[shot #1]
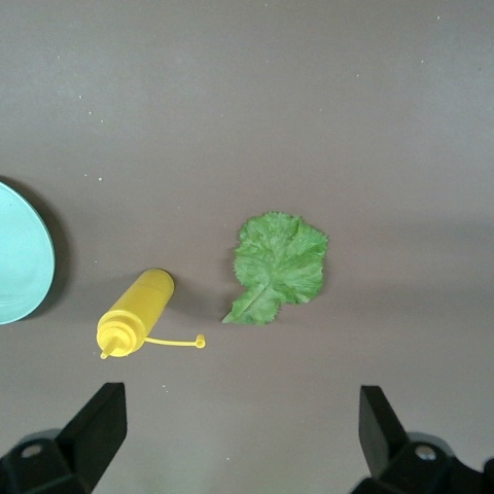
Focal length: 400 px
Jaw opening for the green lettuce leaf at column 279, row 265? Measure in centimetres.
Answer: 11.3 cm
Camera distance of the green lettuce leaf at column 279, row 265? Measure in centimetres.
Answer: 49.7 cm
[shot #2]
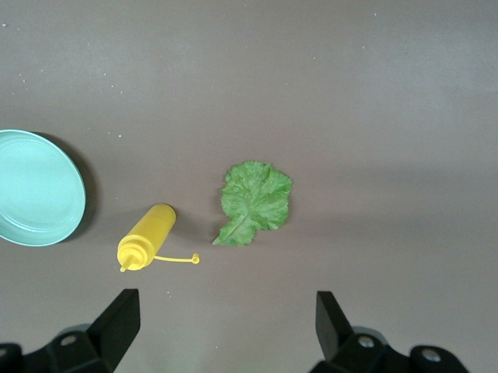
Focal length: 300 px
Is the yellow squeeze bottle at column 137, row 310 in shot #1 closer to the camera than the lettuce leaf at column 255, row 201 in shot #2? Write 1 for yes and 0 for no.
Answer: 1
